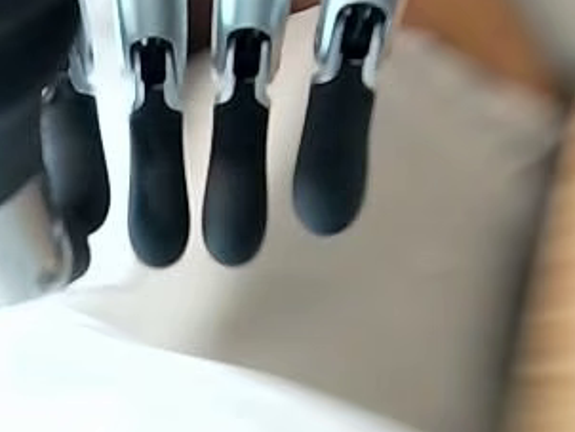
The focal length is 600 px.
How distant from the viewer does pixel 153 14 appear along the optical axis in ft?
0.388

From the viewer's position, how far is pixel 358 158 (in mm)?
131

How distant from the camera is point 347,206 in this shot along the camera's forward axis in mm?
131

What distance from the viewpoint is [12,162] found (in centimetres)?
7.1

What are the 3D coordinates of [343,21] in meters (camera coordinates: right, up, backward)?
(0.011, 0.039, -0.124)

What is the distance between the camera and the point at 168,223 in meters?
0.139

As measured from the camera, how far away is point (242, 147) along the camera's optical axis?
0.137 m

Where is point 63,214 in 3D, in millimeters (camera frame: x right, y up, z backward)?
(-44, 0, -114)

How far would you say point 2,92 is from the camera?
0.199 feet

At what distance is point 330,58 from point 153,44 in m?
0.037

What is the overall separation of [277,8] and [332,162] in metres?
0.034

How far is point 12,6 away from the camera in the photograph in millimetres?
55

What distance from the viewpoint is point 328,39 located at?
4.95 inches

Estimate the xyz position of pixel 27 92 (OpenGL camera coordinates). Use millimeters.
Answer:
(-29, 14, -63)

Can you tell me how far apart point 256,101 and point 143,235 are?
0.040 m
